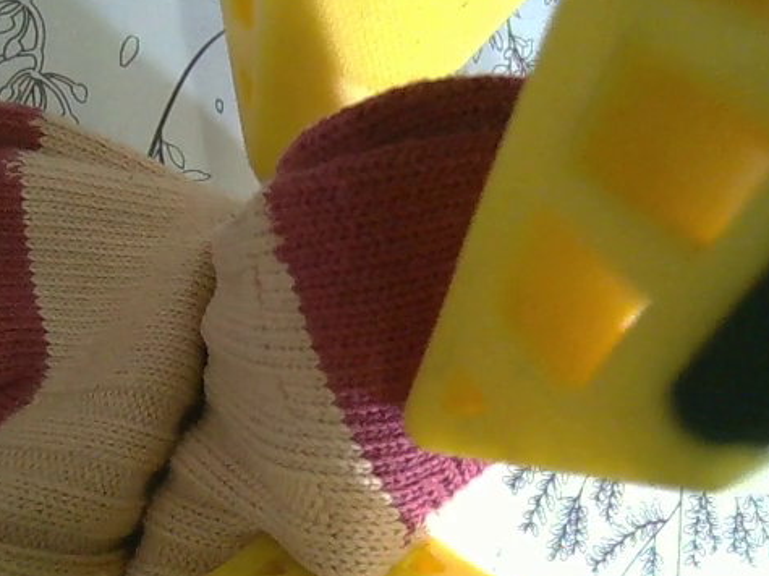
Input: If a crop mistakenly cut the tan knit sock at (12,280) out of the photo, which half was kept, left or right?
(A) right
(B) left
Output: A
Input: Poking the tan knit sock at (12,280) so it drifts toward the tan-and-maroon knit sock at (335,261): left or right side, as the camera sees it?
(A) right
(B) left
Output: B
